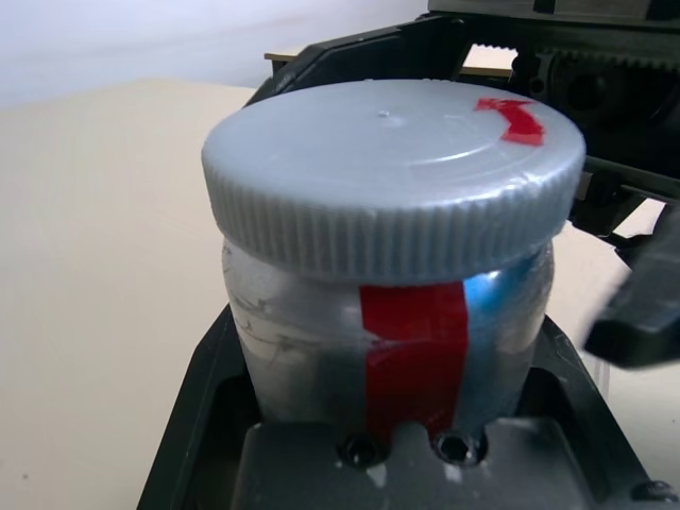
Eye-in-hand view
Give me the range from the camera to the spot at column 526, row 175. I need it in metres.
0.053 metres.
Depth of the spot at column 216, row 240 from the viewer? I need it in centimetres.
33.5 centimetres.
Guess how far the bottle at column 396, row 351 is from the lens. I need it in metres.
0.060 metres.
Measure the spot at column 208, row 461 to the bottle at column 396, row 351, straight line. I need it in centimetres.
3.7 centimetres.
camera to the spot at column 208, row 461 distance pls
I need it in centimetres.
6.9 centimetres.
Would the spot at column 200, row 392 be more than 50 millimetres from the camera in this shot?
Yep.
